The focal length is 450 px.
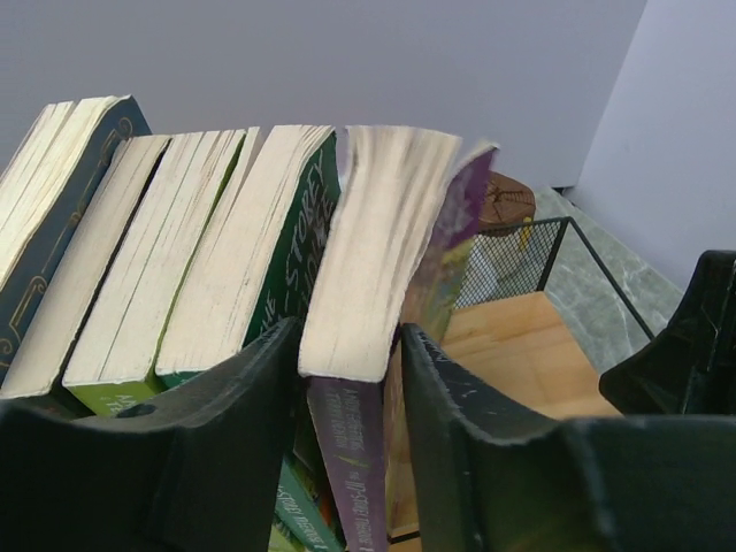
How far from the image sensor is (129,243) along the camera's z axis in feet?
0.494

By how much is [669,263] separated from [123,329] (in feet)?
2.456

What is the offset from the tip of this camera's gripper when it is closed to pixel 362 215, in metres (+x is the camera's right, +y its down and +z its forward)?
(0.005, -0.039, 0.001)

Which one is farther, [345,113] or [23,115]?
[345,113]

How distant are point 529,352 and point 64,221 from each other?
0.311 metres

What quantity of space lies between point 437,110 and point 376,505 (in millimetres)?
522

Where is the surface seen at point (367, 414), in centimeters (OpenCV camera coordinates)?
(0.0, 4.0, 13.2)

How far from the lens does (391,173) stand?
0.160 m

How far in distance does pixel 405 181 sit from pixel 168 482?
125 mm

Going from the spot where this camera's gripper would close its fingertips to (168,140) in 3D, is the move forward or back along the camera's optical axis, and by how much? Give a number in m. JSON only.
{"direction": "forward", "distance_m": 0.052}

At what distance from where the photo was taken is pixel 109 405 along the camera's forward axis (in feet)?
0.417

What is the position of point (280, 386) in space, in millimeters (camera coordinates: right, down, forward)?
(-22, 27, 113)

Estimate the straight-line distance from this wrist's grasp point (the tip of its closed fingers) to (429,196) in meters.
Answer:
0.054

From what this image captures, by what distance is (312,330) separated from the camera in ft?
0.424

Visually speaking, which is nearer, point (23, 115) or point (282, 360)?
point (282, 360)

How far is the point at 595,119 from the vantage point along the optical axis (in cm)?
69.5

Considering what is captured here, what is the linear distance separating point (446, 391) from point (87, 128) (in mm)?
167

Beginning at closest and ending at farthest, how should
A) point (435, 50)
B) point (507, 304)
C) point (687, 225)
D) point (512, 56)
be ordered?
point (507, 304) < point (435, 50) < point (512, 56) < point (687, 225)

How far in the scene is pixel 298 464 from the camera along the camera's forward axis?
15.6 centimetres

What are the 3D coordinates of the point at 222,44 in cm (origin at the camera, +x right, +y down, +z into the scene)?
(-14.2, -23.1, 43.9)

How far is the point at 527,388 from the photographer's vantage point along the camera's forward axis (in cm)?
32.7

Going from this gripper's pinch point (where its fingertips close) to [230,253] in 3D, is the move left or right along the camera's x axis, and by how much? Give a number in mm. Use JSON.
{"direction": "left", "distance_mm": 38}

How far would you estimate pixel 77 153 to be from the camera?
6.29 inches

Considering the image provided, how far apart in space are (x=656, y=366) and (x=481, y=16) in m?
0.457

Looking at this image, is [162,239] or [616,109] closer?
[162,239]

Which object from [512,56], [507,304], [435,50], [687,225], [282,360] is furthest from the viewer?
[687,225]

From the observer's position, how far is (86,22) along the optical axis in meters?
0.384
